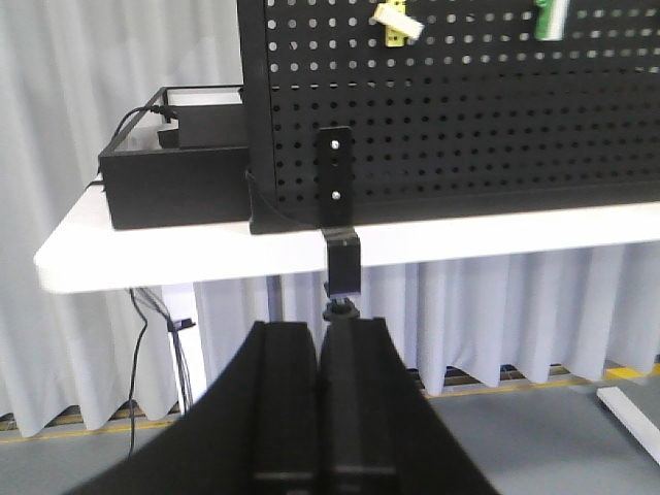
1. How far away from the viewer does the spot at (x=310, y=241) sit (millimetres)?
approx. 450 millimetres
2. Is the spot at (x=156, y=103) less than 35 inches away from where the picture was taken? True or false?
true
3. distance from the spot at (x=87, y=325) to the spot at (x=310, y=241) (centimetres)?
approx. 102.8 centimetres
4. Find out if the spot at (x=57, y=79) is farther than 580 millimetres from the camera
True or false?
true
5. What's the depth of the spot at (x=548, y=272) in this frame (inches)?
approx. 53.4 inches
